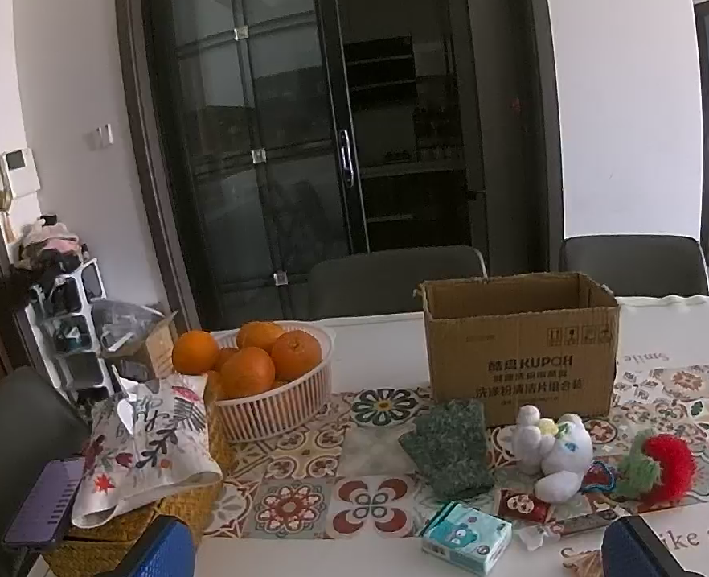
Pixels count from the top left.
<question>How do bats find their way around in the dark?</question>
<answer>Many bats make high-pitched calls and listen for the echoes.</answer>
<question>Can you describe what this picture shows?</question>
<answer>It shows a dining table with a patterned covering, holding a basket of orange fruit, a cardboard box, a white plush toy and various small items, with dark chairs and a glass door behind.</answer>
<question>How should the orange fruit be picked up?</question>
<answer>Grip one fruit gently around its middle and lift it straight up so the skin isn't bruised.</answer>
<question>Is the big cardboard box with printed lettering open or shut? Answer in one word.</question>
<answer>Open</answer>
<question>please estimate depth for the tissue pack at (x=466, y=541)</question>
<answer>0.38 metres</answer>
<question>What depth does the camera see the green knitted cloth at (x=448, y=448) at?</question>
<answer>0.50 metres</answer>
